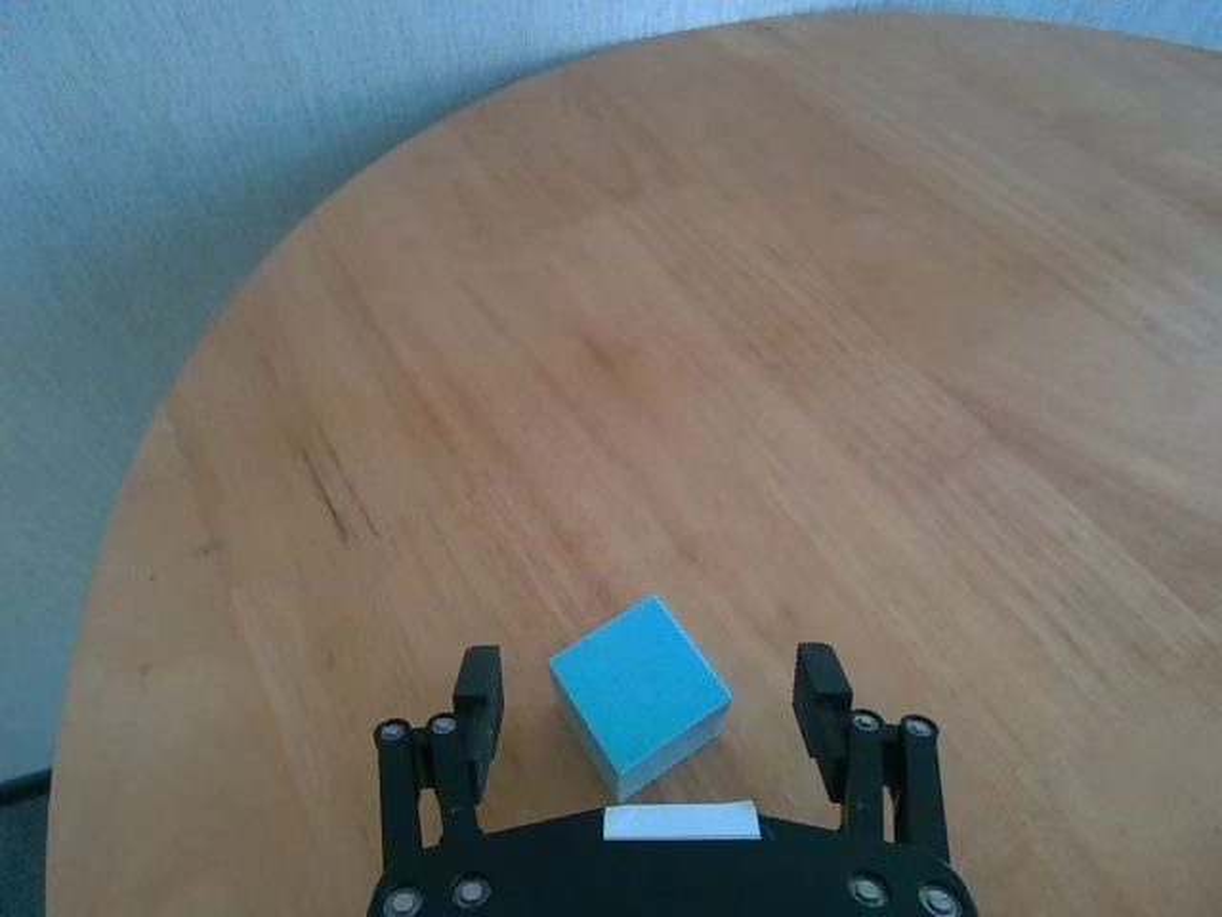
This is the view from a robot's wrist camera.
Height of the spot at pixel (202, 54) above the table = 2.5 centimetres.
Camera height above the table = 19.4 centimetres.
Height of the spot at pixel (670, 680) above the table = 3.0 centimetres.
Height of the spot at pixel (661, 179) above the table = 0.0 centimetres.
